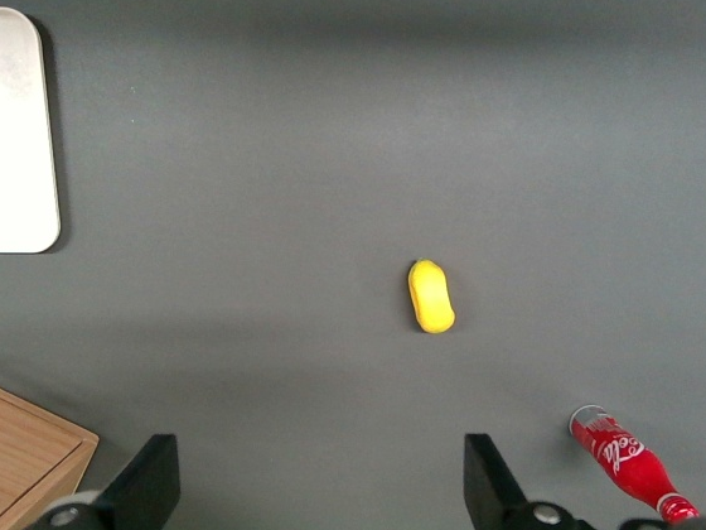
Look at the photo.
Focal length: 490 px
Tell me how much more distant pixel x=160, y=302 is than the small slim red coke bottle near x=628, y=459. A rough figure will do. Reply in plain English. Depth difference is 8 cm.
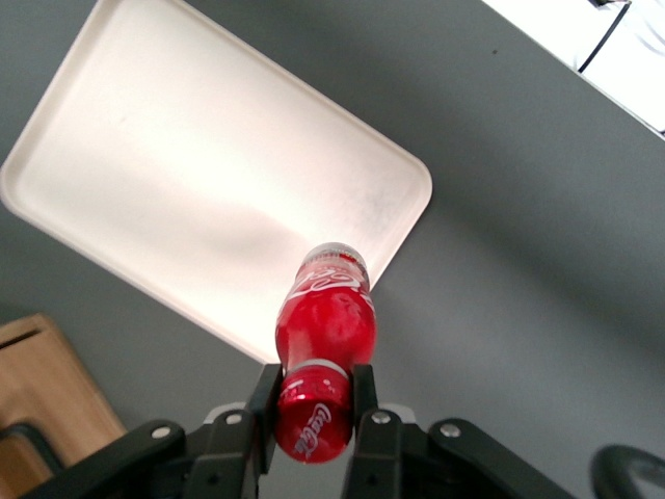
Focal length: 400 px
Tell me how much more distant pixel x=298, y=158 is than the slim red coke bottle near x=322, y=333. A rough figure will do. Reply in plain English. Depth difference is 26 cm.
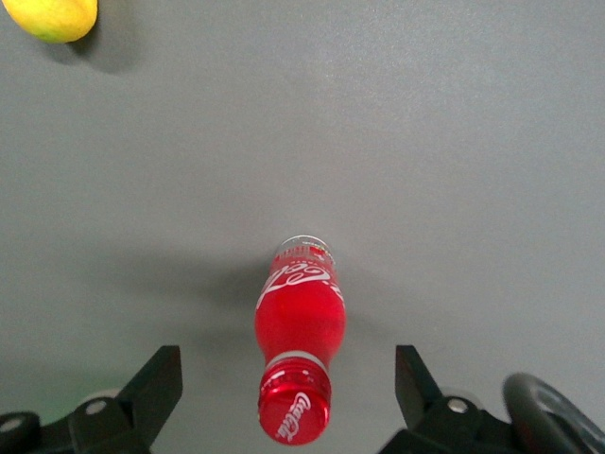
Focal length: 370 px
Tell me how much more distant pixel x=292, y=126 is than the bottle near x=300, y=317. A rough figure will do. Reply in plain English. Depth difference is 12 cm.
